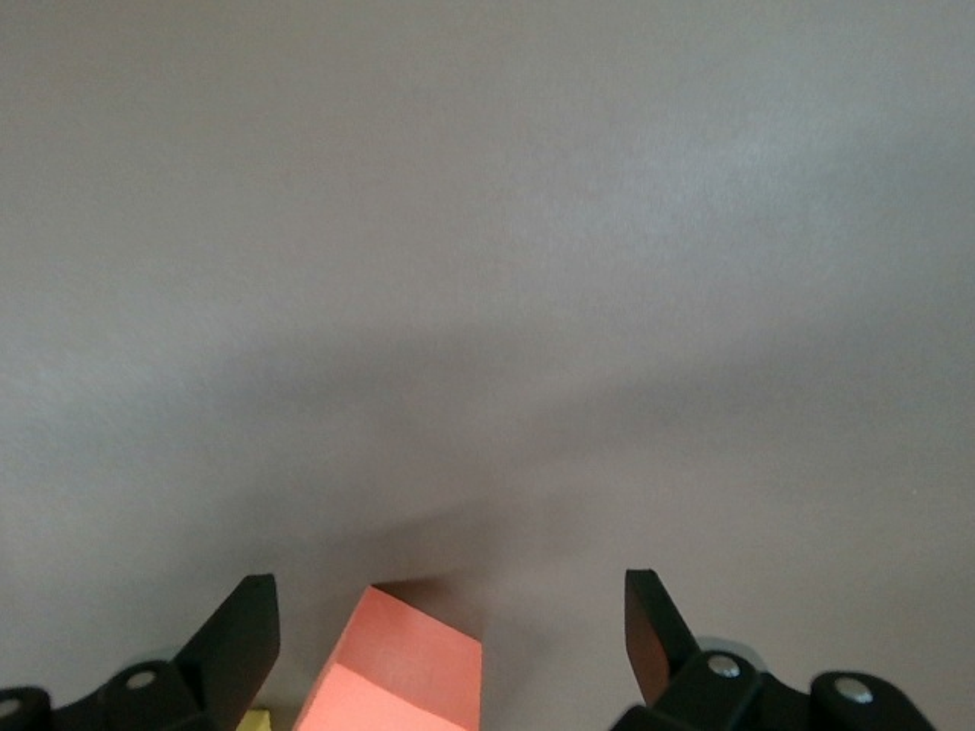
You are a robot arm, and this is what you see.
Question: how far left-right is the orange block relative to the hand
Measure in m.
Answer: Left: 0.025m.

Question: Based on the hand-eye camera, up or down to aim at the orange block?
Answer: Down.

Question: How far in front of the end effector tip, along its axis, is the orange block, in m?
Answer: 0.068m.

